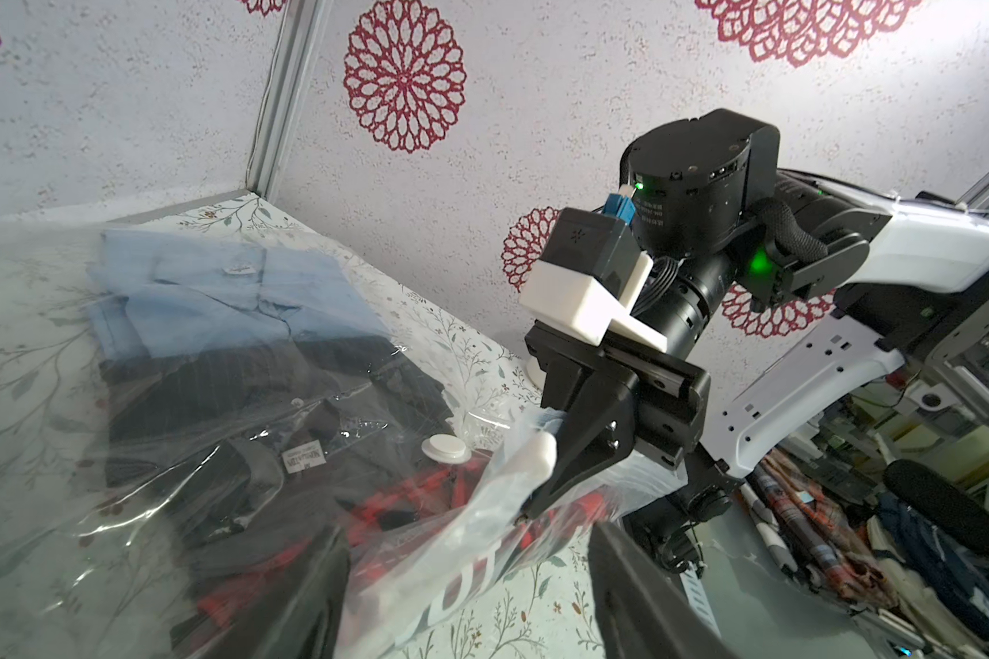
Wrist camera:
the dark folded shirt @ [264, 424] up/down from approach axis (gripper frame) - down: 144 mm
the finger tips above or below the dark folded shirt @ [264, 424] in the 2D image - below
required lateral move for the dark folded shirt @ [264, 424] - left
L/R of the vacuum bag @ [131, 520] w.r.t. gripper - left
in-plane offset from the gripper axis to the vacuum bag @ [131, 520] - left: 227 mm and down: 134 mm
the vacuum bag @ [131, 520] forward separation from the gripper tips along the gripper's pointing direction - 109 mm
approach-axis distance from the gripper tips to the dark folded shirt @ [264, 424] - 211 mm
